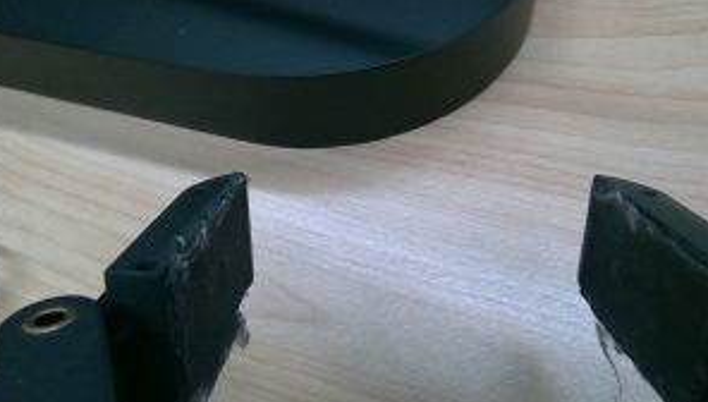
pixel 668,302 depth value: 7.3 cm.
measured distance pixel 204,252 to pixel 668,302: 6.8 cm.
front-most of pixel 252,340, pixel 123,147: Pixel 252,340.
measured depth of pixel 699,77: 16.0 cm.
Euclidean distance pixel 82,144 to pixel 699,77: 19.8 cm.
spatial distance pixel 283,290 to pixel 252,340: 1.4 cm.
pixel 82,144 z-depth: 16.8 cm.
